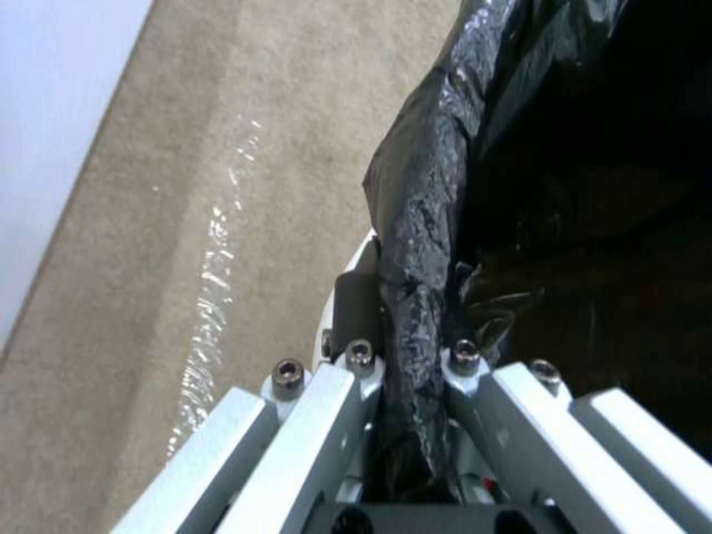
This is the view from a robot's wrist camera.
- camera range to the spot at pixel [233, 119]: 59 centimetres
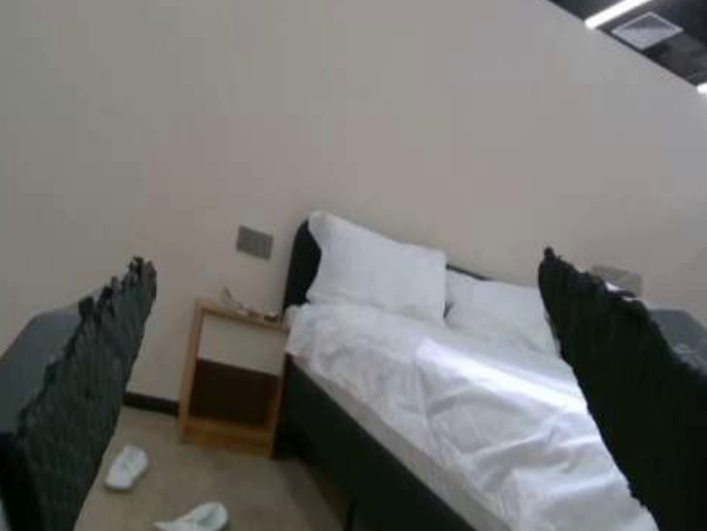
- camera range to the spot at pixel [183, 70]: 211 centimetres
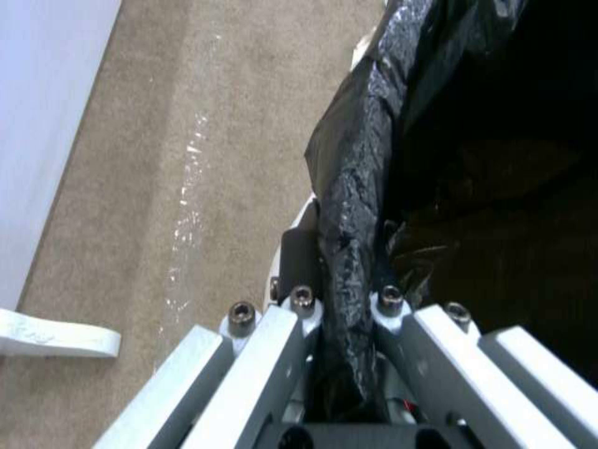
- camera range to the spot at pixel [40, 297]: 44 centimetres
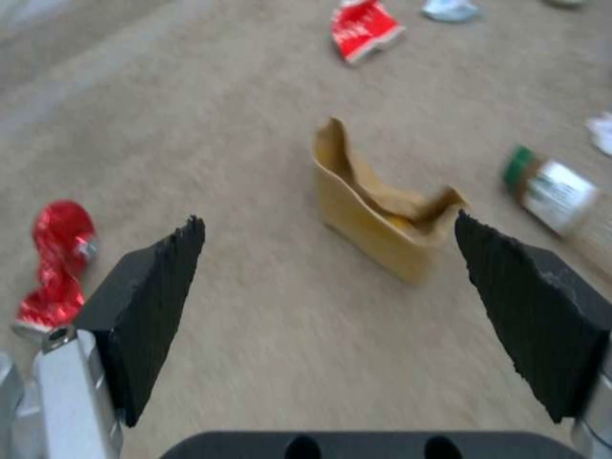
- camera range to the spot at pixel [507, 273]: 10 centimetres
